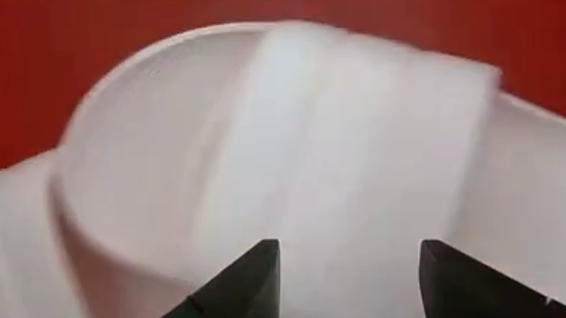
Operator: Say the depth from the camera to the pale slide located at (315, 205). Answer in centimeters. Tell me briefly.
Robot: 13.5 cm from the camera.
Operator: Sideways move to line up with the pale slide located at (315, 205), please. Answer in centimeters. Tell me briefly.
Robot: I'd say 0.7 cm left.
